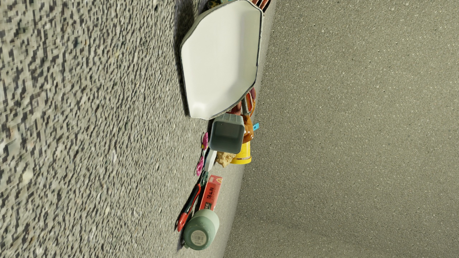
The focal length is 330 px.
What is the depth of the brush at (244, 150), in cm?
121.4
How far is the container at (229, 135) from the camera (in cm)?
94.9
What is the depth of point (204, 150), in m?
0.871
